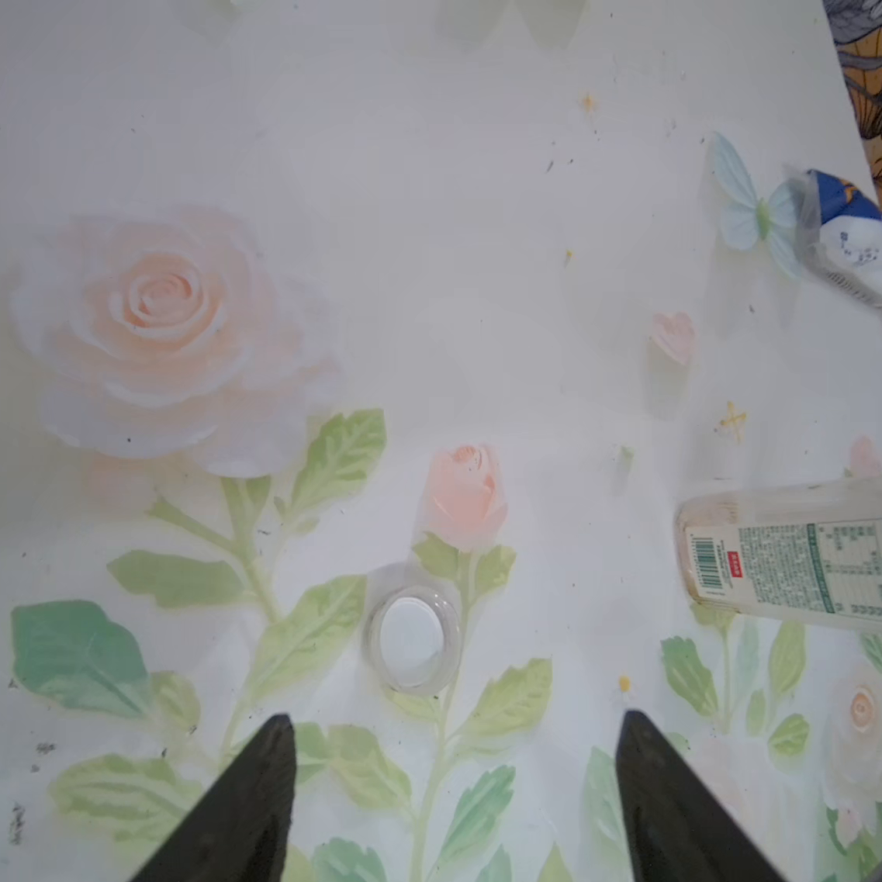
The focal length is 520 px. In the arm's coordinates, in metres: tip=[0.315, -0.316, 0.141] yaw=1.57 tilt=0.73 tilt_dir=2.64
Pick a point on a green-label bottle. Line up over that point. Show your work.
Green-label bottle: pixel (862, 576)
Going straight down, the gripper lands at: (336, 628)
Error right in the image ≈ 0.198 m
Error up in the image ≈ 0.019 m
Image right, in the arm's axes = (cos(yaw), sin(yaw)) = (cos(1.57), sin(1.57)) = (0.001, 1.000)
Image up, in the arm's axes = (-sin(yaw), cos(yaw)) = (-1.000, 0.001)
Move = error right * image right + error up * image up = 0.198 * (0.001, 1.000) + 0.019 * (-1.000, 0.001) = (-0.019, 0.198) m
New position = tip + move = (0.315, -0.316) + (-0.019, 0.198) = (0.296, -0.118) m
Distance to move = sqrt((-0.019)^2 + 0.198^2) = 0.199 m
Lined up to begin with (within 0.02 m)? 0.199 >= 0.02, so no
